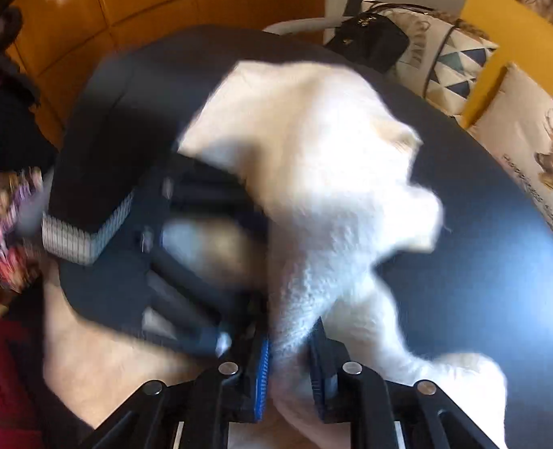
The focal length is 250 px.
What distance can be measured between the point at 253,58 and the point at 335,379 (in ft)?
1.786

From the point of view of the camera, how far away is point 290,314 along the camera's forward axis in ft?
0.319

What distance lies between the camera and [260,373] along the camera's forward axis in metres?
0.070

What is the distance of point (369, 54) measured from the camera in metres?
0.590

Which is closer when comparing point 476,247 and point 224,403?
point 224,403

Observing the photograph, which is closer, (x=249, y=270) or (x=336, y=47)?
(x=249, y=270)

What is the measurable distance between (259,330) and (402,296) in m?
0.118

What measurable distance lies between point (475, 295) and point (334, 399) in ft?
0.565

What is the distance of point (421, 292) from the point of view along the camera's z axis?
15.8cm

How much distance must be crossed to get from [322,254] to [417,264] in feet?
0.374

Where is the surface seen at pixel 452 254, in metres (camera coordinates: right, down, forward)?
(0.150, 0.021, 0.172)

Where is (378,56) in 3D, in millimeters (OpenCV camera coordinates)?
(288, -506, 563)

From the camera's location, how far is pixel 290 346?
0.310 ft

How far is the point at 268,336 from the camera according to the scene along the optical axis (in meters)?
0.093

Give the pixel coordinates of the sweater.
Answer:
[325, 166]

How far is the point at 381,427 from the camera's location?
0.042m

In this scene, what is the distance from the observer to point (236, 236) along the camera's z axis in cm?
12.6

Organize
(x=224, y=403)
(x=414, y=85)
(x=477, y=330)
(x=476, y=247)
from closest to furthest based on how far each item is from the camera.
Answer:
(x=224, y=403), (x=477, y=330), (x=476, y=247), (x=414, y=85)
